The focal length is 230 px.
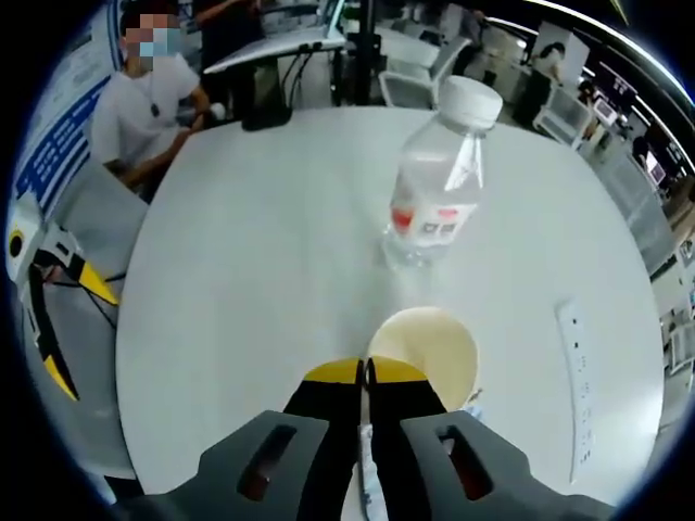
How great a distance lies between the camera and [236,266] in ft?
0.705

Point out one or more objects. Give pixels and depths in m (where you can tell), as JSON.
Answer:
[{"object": "capped water bottle", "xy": [440, 190]}, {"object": "paper cup", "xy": [426, 353], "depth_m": 0.120}, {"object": "white table", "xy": [250, 282], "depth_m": 0.207}]

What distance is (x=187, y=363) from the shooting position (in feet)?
0.518

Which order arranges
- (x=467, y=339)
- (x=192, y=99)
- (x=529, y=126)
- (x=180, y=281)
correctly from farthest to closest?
1. (x=529, y=126)
2. (x=192, y=99)
3. (x=180, y=281)
4. (x=467, y=339)

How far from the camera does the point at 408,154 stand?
134mm

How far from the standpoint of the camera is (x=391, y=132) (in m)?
0.351

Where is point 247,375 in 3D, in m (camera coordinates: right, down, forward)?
(-0.099, 0.108, 0.163)

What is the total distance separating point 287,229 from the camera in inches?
9.47

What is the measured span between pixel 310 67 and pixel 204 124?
916 mm

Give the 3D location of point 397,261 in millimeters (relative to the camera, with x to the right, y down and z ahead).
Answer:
(37, 9, 224)

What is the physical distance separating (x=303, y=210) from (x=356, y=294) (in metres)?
0.116

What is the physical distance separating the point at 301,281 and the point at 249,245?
0.074m

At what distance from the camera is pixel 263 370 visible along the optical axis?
0.167 m

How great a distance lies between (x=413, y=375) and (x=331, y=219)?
193mm

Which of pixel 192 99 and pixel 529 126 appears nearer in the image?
pixel 192 99

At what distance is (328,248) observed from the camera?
232 millimetres

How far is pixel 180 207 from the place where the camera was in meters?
0.252

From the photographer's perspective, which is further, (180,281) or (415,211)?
(180,281)
